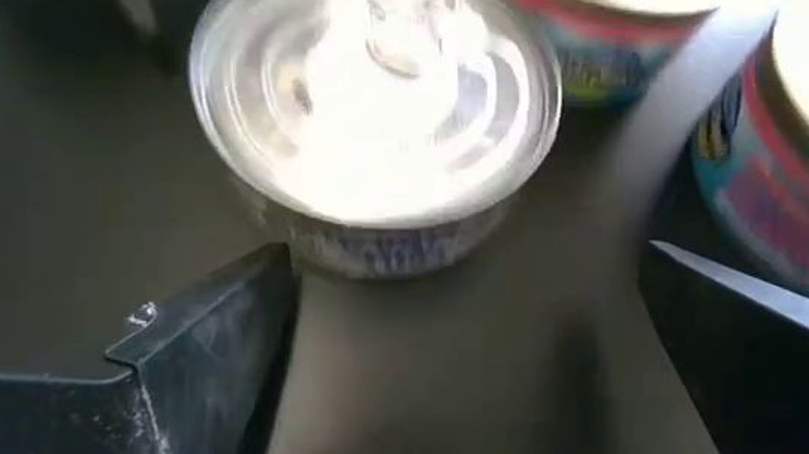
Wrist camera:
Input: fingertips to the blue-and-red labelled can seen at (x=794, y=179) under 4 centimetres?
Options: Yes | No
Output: No
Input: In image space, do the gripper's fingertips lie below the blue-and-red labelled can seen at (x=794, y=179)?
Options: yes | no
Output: yes
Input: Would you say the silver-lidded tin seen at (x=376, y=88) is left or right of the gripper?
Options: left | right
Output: left
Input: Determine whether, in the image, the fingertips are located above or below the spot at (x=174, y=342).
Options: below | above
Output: above
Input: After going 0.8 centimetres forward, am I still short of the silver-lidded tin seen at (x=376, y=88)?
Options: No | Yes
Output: Yes
